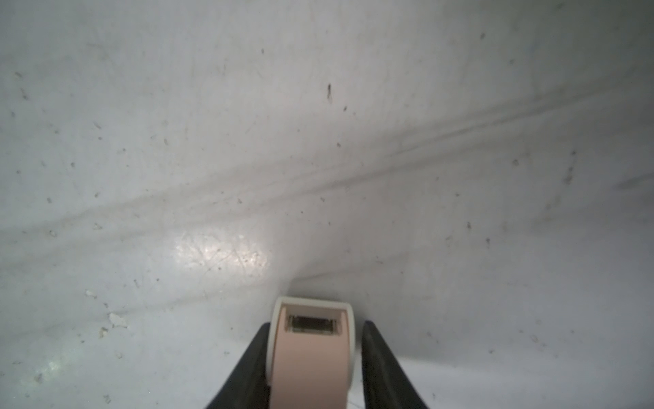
(1) What's the camera's distance to the pink stapler at <309, 357>? [centimetres]
Solution: 7.1 centimeters.
(2) Seen from the camera, which is farther off, the spot at pixel <218, 377> or the spot at pixel <47, 59>?
Solution: The spot at pixel <218, 377>.
(3) Estimate how far the spot at pixel <238, 338> lies from the pink stapler at <309, 357> in the physical scene. [centimetres]
Solution: 4.7 centimeters.
(4) Is the spot at pixel <238, 338> set back farther from the camera than the spot at pixel <123, 90>? Reply YES or NO.
Solution: YES.
(5) How far away does the spot at pixel <346, 26> sit from the point where this was shot? [centimetres]
Solution: 7.1 centimeters.
